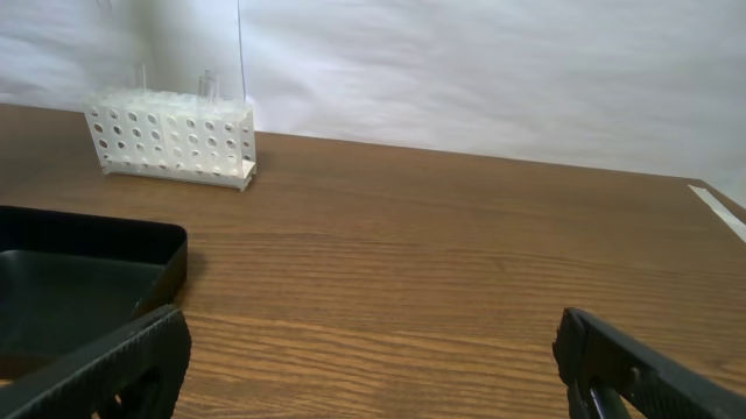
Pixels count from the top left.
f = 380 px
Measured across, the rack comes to 102 millimetres.
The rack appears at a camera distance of 447 millimetres.
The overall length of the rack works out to 191 millimetres.
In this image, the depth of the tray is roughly 314 millimetres.
